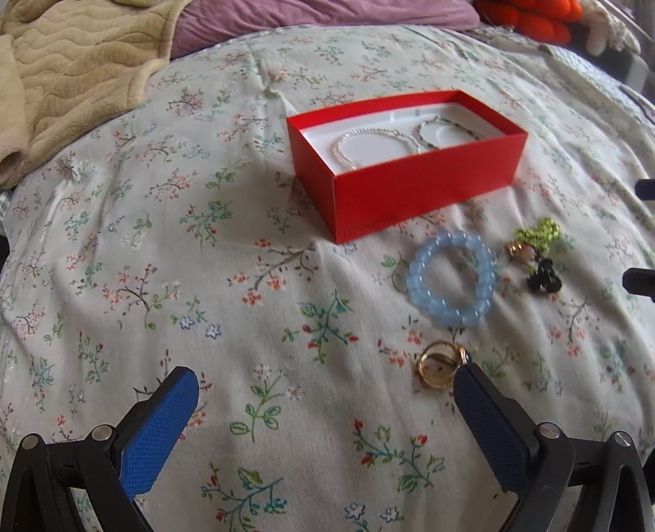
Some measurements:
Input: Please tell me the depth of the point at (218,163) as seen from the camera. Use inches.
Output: 10.4 inches
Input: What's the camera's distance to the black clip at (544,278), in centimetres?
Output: 16.7 centimetres
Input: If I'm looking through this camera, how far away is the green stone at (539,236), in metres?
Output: 0.192 metres
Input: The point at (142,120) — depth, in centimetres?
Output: 34.3 centimetres
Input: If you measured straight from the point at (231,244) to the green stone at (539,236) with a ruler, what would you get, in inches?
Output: 9.3 inches
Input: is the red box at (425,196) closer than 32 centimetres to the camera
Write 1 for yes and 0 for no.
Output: 1
